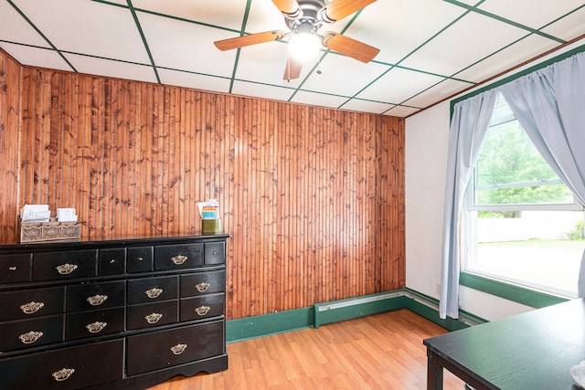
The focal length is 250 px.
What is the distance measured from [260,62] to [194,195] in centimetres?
151

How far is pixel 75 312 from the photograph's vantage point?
1926 mm

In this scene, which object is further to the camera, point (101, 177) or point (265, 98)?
point (265, 98)

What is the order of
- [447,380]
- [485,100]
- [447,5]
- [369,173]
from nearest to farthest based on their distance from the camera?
[447,5], [447,380], [485,100], [369,173]

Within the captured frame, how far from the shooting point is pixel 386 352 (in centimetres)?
258

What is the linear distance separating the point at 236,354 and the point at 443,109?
367 cm

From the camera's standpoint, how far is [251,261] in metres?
2.97

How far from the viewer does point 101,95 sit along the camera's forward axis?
251cm

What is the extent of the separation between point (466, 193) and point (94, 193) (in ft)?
13.0

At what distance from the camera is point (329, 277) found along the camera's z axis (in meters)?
3.32

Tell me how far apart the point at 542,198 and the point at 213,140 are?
10.7 ft

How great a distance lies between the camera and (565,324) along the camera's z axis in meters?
1.33

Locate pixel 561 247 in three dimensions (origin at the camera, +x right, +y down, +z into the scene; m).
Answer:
(2.34, 0.45, 2.21)

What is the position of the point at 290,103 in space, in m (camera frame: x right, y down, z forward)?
(-0.03, -1.14, 3.18)

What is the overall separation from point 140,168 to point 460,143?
345 centimetres

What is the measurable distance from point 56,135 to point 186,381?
2.53 metres

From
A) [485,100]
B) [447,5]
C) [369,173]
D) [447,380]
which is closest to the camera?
[447,5]

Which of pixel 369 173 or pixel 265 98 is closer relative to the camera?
pixel 265 98

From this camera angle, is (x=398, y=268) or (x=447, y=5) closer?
(x=447, y=5)

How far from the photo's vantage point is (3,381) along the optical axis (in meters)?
1.75

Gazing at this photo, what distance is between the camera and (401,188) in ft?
12.3

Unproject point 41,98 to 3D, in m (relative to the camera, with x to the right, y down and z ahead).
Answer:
(-2.31, -0.89, 2.35)

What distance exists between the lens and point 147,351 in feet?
6.88
